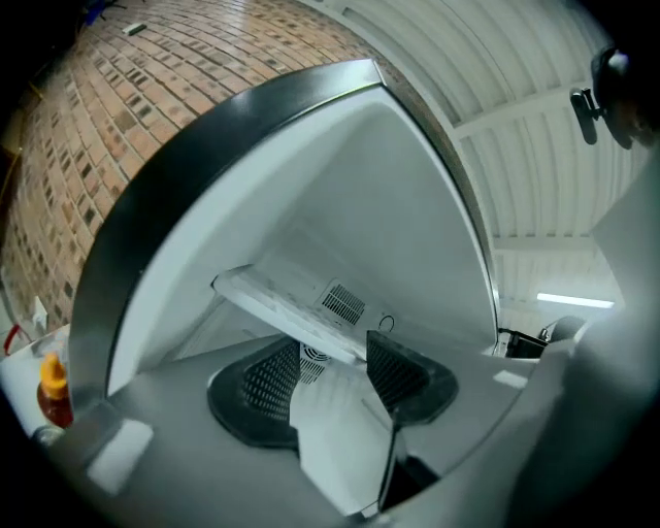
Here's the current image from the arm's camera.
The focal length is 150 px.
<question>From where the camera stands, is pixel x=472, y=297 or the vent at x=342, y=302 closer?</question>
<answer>pixel x=472, y=297</answer>
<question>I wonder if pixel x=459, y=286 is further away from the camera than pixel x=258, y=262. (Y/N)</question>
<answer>N</answer>
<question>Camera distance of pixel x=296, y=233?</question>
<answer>24.4cm</answer>
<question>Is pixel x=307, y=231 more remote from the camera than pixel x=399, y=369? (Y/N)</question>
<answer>Y</answer>
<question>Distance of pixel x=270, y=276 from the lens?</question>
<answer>22.8cm</answer>
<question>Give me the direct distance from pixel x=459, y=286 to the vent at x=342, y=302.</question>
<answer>19.3cm</answer>
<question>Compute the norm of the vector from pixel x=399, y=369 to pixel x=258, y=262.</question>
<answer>21.6cm</answer>
